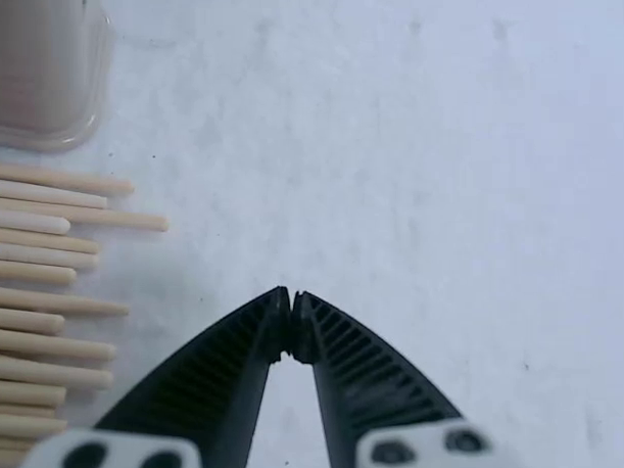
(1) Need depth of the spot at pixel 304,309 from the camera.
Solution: 123 mm
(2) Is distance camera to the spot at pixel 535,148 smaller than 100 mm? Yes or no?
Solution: no
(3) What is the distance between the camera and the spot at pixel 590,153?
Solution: 264 mm
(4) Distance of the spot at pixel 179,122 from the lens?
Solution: 187 mm
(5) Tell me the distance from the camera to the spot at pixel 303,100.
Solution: 211 mm
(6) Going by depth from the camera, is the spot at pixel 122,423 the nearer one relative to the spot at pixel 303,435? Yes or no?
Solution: yes
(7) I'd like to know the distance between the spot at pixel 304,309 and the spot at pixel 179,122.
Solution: 105 mm
